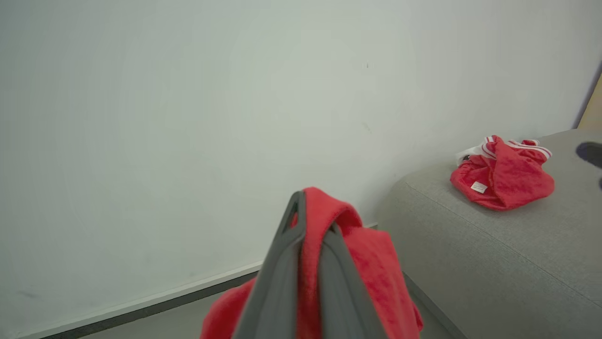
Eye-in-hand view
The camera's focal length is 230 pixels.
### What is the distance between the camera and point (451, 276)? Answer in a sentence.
The depth is 0.476 m.

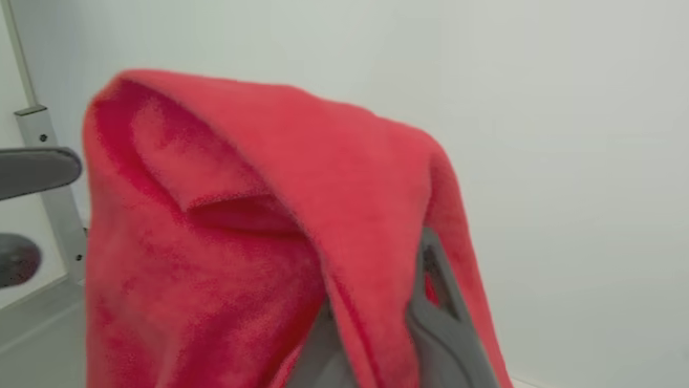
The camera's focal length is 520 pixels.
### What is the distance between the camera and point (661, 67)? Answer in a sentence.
The depth is 0.441 m.

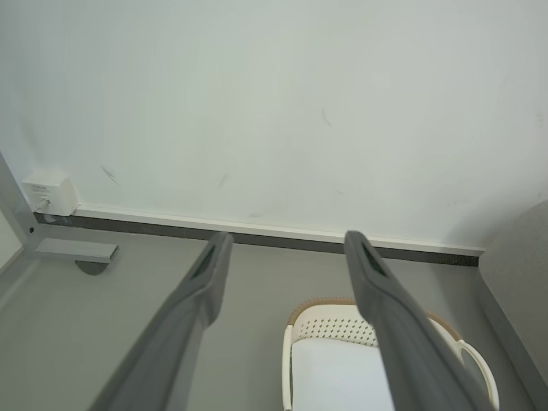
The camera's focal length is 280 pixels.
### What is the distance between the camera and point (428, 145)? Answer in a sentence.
The depth is 0.587 m.

